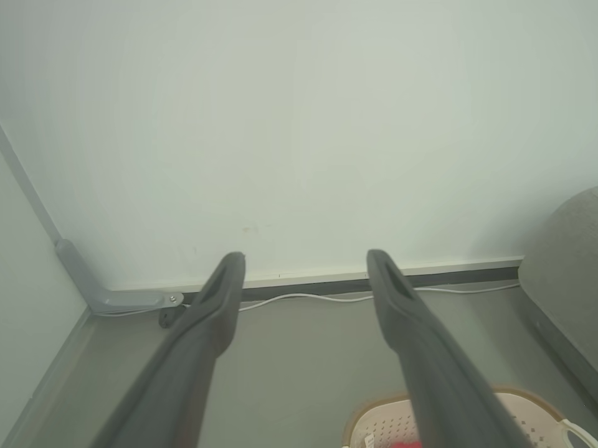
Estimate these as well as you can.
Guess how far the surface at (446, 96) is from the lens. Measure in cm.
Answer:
53.5 cm
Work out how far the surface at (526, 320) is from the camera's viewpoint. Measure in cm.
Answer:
66.2 cm
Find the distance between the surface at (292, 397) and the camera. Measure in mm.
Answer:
565 mm
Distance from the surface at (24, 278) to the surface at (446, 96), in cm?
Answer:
82.0 cm
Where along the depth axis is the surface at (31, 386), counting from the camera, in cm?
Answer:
52.7 cm
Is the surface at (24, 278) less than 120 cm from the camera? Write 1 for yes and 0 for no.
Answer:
1
